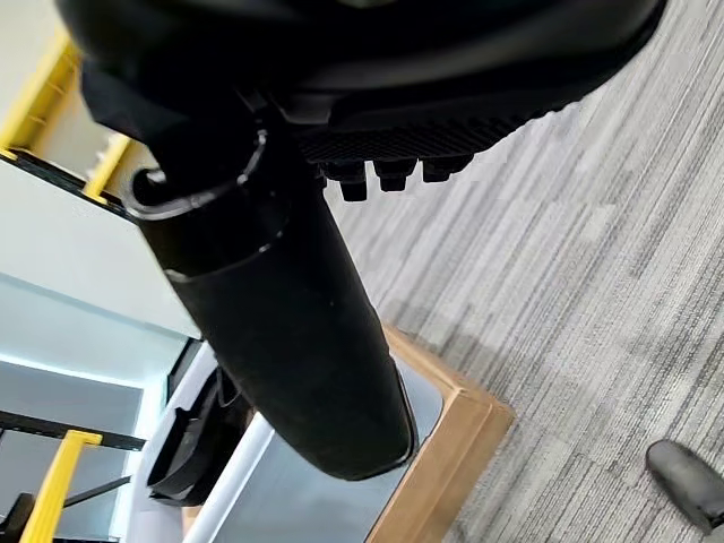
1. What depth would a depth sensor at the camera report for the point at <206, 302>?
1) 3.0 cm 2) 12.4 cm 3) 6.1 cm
3)
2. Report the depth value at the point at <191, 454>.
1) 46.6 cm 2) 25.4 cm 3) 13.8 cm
1)
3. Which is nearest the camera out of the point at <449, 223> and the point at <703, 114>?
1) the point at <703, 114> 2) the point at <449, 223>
1)
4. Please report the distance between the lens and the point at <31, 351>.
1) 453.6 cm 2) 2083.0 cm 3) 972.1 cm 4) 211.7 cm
4)
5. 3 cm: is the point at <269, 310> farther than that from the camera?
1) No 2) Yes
2)
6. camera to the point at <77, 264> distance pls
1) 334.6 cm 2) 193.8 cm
2)
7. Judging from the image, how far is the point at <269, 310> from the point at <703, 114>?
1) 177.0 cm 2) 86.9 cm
2)
